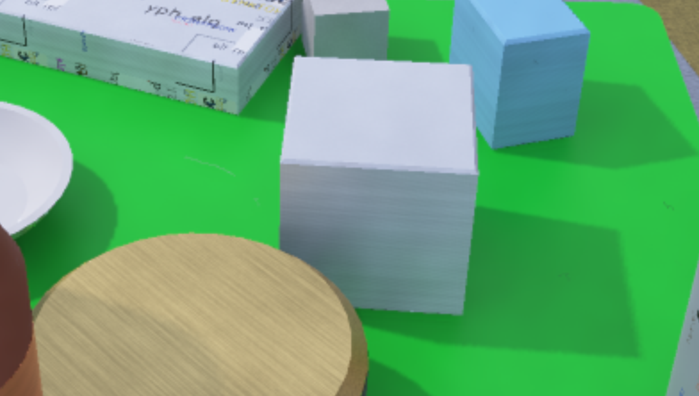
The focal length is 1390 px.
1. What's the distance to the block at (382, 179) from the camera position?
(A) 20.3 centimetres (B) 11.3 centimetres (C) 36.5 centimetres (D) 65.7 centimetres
C
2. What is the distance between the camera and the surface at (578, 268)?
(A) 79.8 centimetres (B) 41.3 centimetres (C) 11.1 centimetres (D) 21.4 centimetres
B
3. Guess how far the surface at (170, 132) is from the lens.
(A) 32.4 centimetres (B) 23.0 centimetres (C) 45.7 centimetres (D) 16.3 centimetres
C
